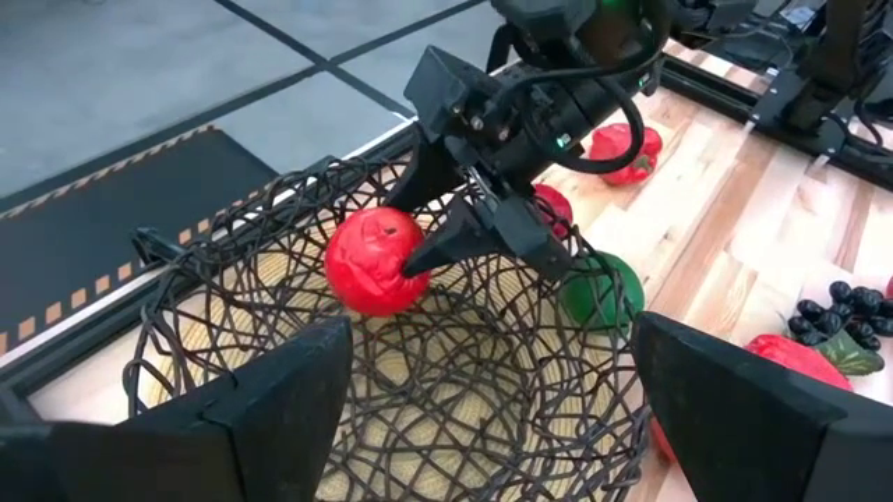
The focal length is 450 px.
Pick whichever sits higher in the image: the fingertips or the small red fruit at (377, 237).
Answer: The small red fruit at (377, 237)
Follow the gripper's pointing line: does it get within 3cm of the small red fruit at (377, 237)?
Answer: No
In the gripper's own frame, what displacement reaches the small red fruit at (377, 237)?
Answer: Left: 6.0cm, down: 3.8cm and forward: 19.4cm
